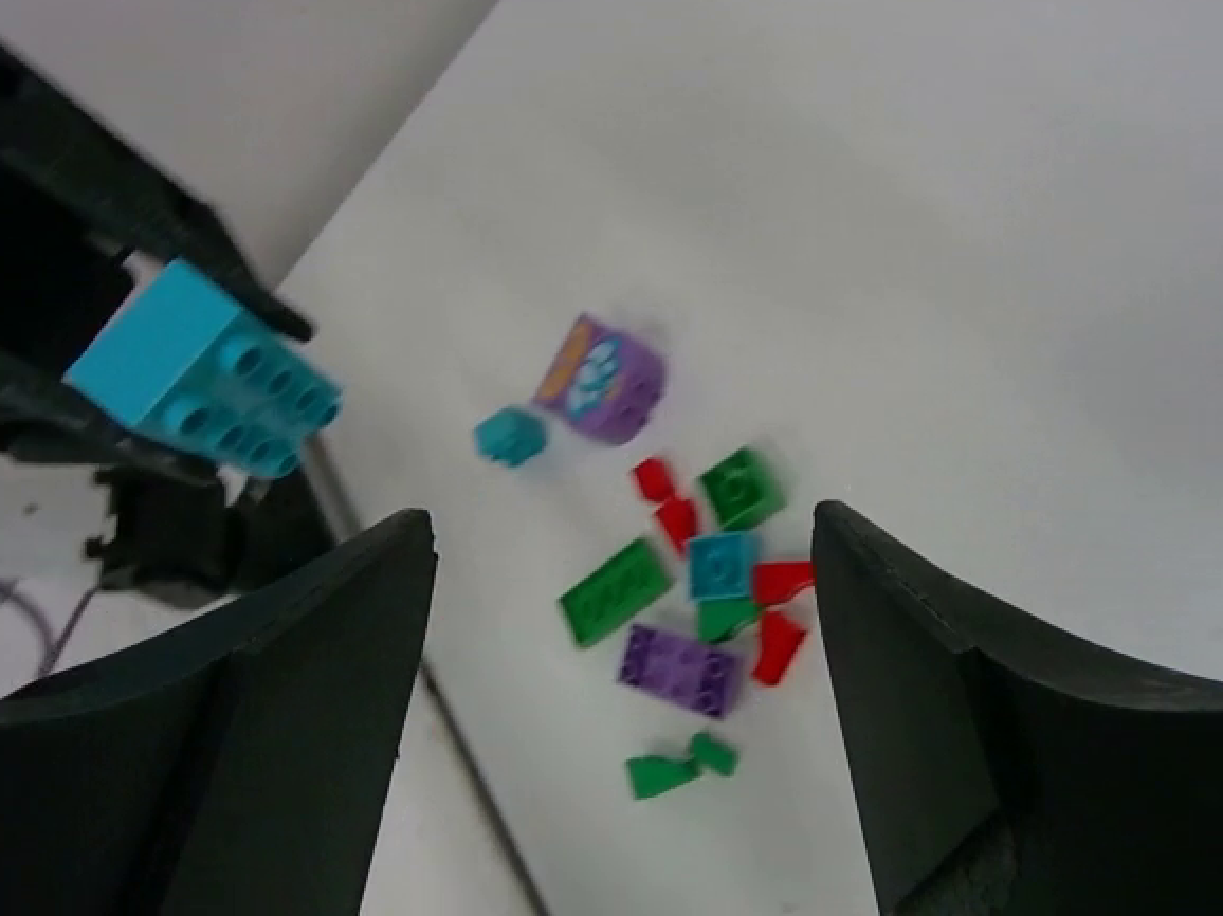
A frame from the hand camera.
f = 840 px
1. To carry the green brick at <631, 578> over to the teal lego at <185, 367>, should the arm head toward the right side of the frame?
no
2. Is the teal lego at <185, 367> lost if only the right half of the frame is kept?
yes
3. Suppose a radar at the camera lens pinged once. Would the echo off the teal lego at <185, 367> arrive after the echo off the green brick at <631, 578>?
no
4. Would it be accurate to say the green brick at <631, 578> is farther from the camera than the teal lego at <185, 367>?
yes
